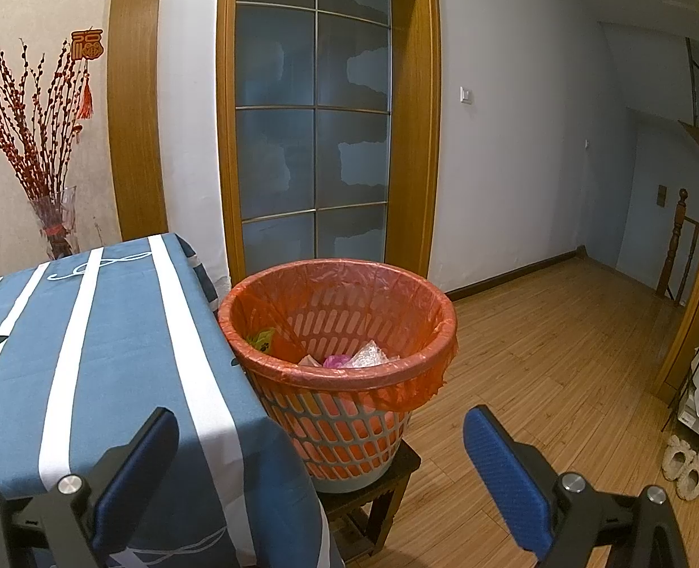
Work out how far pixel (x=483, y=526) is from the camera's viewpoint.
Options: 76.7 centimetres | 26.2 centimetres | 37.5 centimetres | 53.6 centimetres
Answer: 76.7 centimetres
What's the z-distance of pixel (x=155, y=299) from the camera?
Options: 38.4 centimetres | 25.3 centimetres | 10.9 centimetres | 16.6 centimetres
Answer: 38.4 centimetres
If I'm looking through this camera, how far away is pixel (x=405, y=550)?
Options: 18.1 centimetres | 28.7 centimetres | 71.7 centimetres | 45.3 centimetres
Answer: 71.7 centimetres
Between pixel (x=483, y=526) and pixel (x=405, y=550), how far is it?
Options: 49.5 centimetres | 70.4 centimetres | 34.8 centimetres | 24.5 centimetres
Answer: 24.5 centimetres
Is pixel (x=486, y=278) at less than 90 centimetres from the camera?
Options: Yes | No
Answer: No
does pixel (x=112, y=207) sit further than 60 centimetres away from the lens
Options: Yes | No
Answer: Yes
